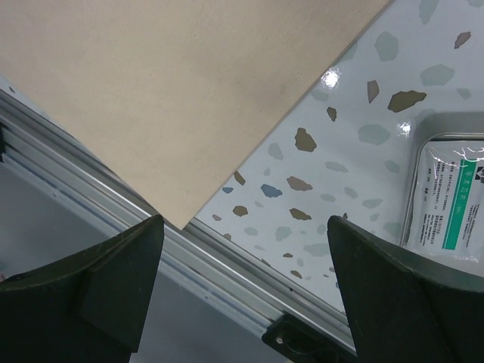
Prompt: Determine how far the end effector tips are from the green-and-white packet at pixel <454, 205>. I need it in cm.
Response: ~14.3 cm

